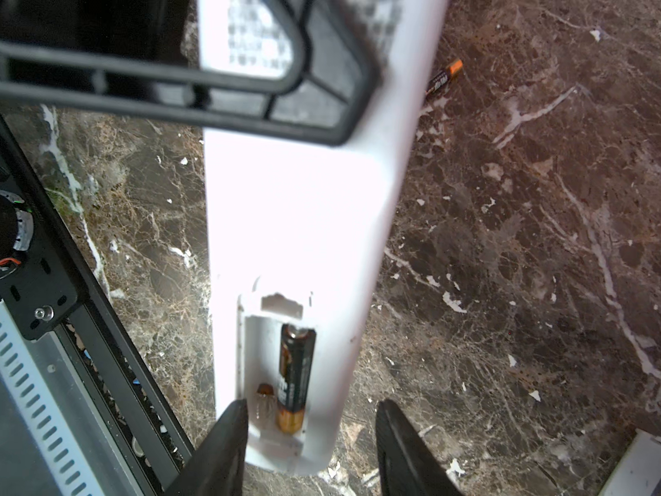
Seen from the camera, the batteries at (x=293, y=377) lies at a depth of 0.085 m.
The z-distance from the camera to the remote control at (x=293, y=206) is 0.066 m.
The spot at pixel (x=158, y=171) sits 0.250 m from the camera.
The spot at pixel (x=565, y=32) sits 0.237 m from the camera.
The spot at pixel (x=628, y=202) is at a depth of 0.225 m.
